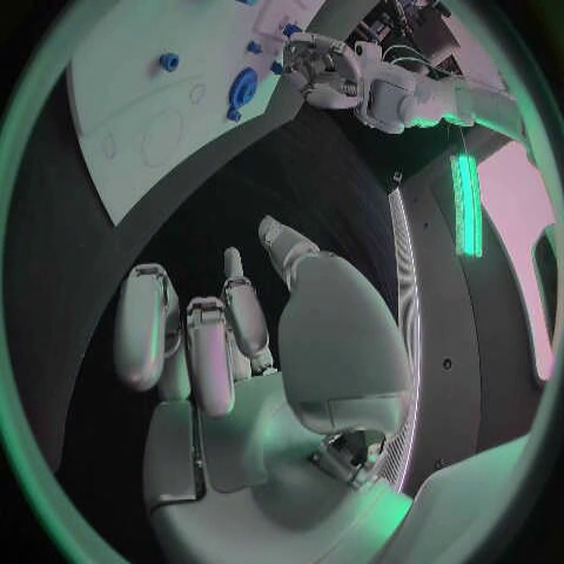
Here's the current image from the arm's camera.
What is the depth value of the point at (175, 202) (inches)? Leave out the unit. 10.1
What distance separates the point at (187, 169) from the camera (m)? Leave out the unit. 0.232
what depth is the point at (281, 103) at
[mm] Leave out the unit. 383
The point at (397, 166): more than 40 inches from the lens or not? yes
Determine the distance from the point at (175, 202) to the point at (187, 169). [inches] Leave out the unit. 2.3
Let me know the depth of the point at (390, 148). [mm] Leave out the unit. 1896
